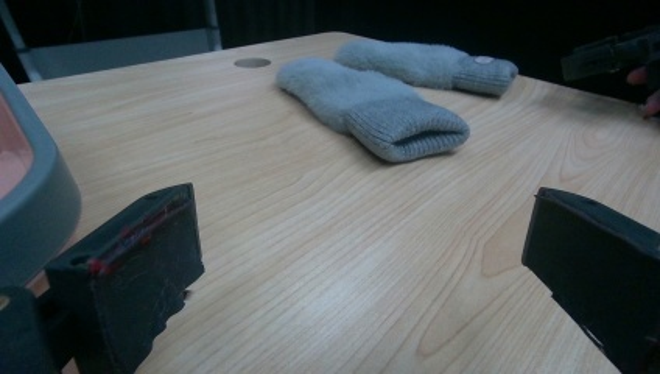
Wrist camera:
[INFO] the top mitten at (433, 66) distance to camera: 393 mm.
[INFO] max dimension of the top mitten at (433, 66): 212 mm.
